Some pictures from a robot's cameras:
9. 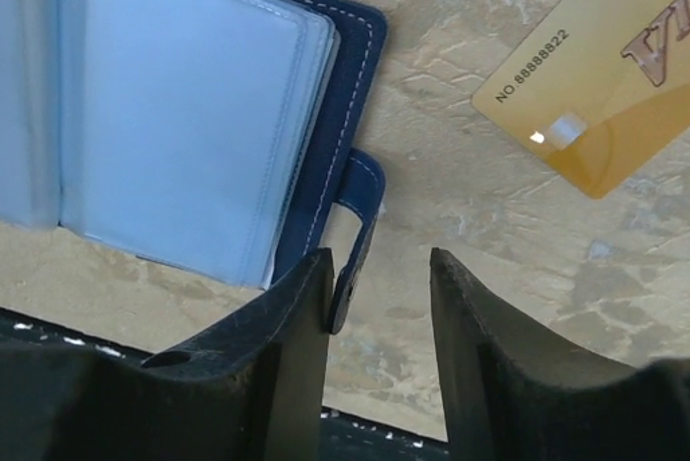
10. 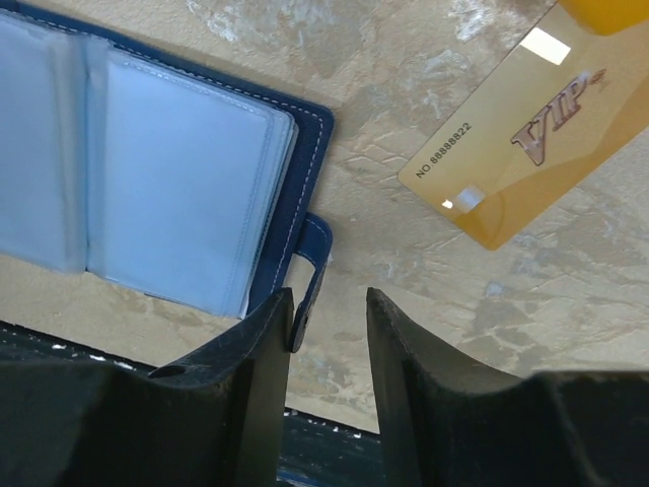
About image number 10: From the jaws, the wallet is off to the left as seen in the photo.
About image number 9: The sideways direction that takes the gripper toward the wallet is left.
